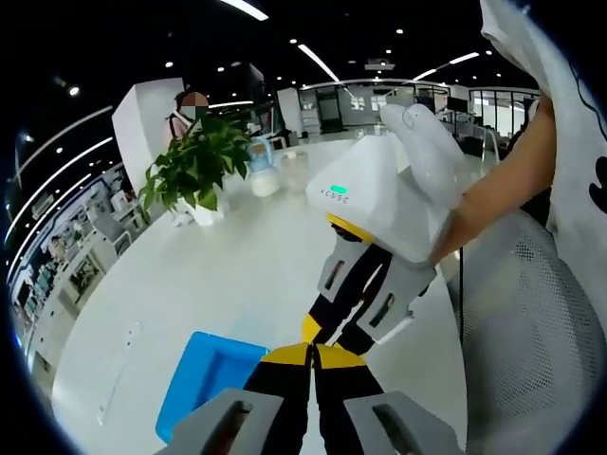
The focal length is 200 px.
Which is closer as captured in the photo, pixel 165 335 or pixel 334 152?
pixel 165 335

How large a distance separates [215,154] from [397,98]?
20.054ft

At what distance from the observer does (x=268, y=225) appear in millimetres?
512

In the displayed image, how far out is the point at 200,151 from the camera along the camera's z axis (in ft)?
1.383

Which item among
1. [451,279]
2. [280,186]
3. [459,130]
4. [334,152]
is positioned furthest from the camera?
[459,130]

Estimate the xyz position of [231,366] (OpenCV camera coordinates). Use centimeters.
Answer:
(-11.5, 17.0, 22.5)

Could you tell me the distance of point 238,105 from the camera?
394.4 centimetres

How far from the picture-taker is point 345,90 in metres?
4.361

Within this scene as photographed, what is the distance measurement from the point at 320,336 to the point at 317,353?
6.9 centimetres

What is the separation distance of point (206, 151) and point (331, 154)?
75.1 centimetres

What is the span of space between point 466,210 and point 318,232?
1.122 feet

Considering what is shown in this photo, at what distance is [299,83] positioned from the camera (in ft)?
13.877

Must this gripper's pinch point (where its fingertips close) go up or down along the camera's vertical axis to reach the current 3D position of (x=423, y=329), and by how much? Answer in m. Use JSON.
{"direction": "down", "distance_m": 0.055}

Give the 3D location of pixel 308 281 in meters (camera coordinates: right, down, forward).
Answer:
(-0.009, 0.062, 0.338)

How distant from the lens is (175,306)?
334mm

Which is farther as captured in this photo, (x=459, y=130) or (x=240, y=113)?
(x=240, y=113)

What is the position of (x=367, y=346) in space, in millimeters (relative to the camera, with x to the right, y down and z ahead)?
(42, 80, 140)

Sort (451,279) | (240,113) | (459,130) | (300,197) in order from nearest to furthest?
(451,279) < (300,197) < (459,130) < (240,113)

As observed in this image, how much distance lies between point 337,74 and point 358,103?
1087 millimetres

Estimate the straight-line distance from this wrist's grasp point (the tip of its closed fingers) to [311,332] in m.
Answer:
0.057

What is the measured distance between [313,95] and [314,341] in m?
6.085

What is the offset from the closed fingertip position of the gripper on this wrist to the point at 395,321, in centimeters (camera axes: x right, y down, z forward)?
(5.4, -0.5, 0.9)

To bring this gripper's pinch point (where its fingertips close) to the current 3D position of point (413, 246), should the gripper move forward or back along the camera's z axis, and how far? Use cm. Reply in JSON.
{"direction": "back", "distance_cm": 2.6}

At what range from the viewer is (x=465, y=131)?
2834mm

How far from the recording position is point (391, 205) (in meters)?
0.083

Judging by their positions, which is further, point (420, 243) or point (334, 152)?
point (334, 152)

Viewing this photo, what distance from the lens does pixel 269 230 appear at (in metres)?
0.488
